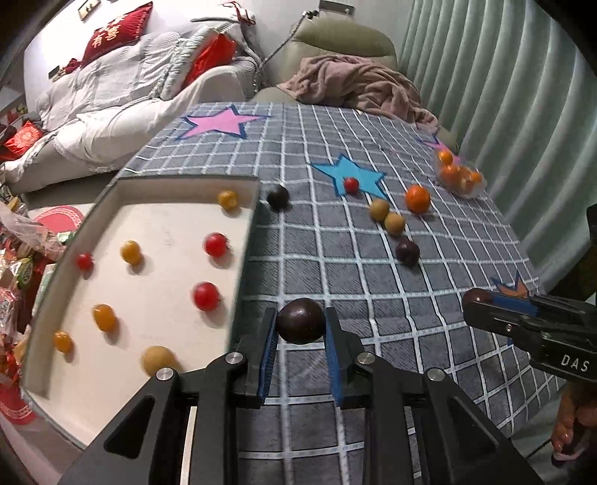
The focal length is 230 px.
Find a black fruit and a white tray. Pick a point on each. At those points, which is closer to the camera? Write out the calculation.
Black fruit: pixel (278, 197), depth ~ 25.2 cm
White tray: pixel (149, 224), depth ~ 22.1 cm
Compare the depths: 22.1 < 25.2
Answer: white tray
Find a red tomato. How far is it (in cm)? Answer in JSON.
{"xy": [351, 184], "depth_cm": 29.1}
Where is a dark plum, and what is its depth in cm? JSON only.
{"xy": [300, 320], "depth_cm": 10.7}
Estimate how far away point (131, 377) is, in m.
0.124
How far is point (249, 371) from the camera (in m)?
0.074
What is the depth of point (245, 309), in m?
0.182
